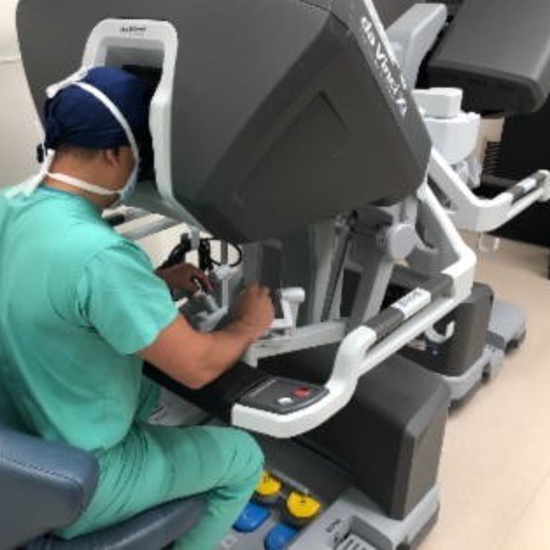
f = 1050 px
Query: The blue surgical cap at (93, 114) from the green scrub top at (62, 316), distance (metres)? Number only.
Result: 0.39
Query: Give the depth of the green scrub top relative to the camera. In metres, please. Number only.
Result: 2.02
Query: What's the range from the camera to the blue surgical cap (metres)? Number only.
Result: 2.01
